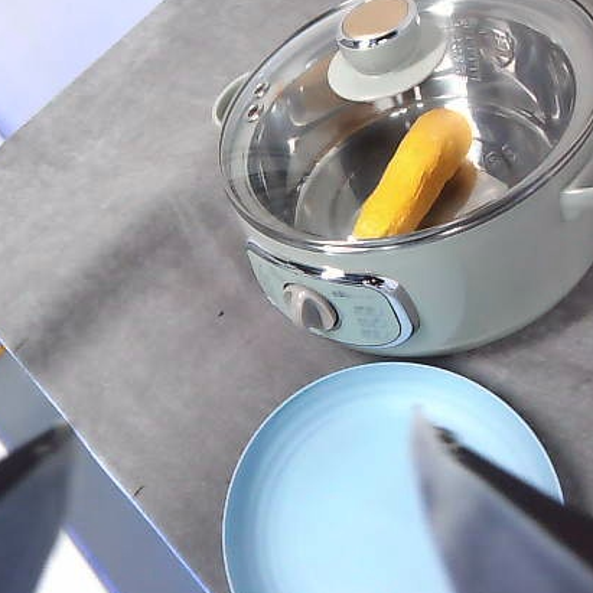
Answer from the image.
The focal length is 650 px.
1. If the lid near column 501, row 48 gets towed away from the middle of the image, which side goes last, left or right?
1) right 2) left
2
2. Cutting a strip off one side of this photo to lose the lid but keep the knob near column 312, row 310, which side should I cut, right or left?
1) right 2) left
1
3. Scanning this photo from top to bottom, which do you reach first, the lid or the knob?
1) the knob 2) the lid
2
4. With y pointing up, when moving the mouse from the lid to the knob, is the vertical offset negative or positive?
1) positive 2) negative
2
